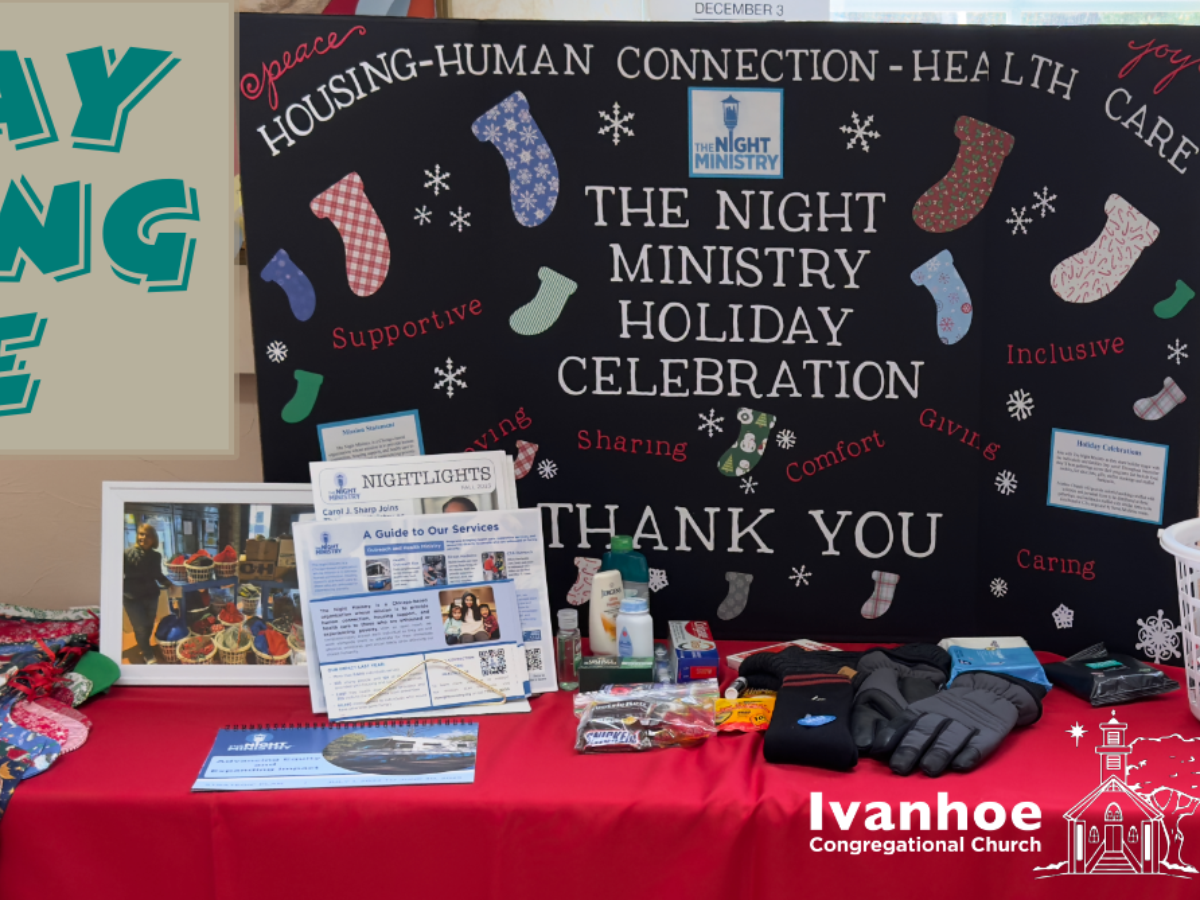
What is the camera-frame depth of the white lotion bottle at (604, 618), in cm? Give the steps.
Opposite edges: (609, 570), (603, 656)
Actual span parallel to the image plane ≈ 13.4 cm
Apparent span = sqrt((609 - 603)^2 + (656 - 570)^2) = 86 px
Focal length ≈ 1330 px
Distance from the camera = focal length * actual span / apparent span = 1330 * 13.4 / 86 = 207.2 cm
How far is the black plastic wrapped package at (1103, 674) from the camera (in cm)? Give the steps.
Opposite edges: (1043, 665), (1178, 687)
Actual span parallel to the image plane ≈ 20.7 cm
Apparent span = sqrt((1178 - 1043)^2 + (687 - 665)^2) = 137 px
Distance from the camera = focal length * actual span / apparent span = 1330 * 20.7 / 137 = 201.0 cm
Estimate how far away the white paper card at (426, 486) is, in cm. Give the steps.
Opposite edges: (313, 491), (515, 479)
Actual span parallel to the image plane ≈ 31.4 cm
Apparent span = sqrt((515 - 313)^2 + (491 - 479)^2) = 202 px
Distance from the camera = focal length * actual span / apparent span = 1330 * 31.4 / 202 = 206.7 cm
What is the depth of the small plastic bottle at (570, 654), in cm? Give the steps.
Opposite edges: (568, 607), (568, 691)
Actual span parallel to the image plane ≈ 13.1 cm
Apparent span = 691 - 607 = 84 px
Distance from the camera = focal length * actual span / apparent span = 1330 * 13.1 / 84 = 207.4 cm
